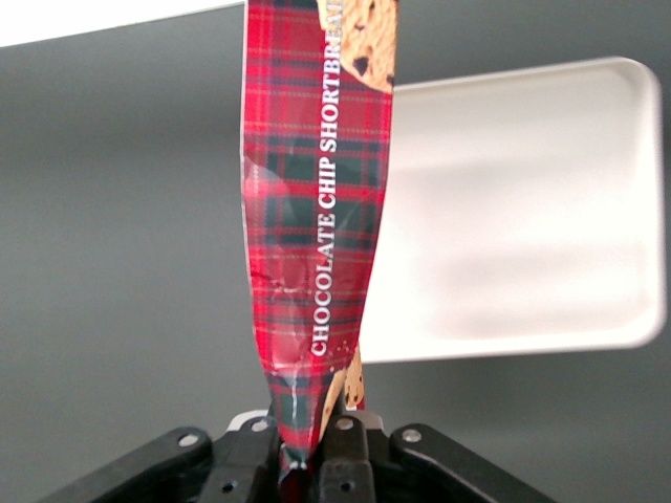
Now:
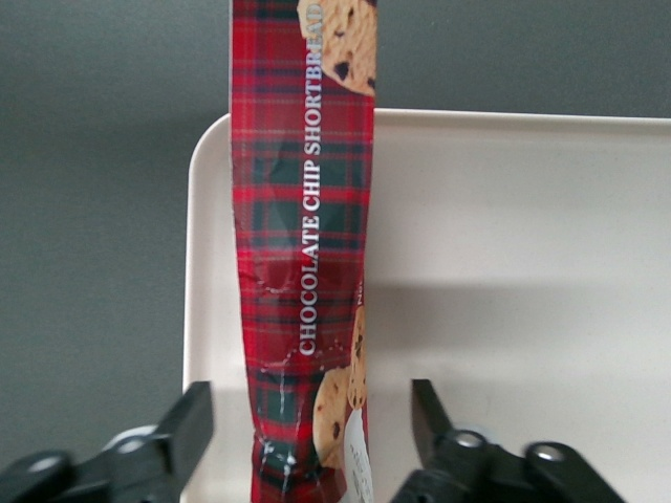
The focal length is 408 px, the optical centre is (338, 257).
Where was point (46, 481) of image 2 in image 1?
on the gripper
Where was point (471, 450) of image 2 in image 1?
on the gripper
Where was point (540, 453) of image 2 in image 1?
on the gripper
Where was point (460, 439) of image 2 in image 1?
on the gripper
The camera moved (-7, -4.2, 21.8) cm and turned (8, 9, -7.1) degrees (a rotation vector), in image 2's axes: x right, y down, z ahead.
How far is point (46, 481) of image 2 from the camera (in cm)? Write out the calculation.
Match in image 1: it moves with the camera, so can't triangulate
Estimated depth ≈ 9.4 cm
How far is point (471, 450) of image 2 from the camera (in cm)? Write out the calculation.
Match in image 1: it moves with the camera, so can't triangulate
Estimated depth ≈ 10.3 cm
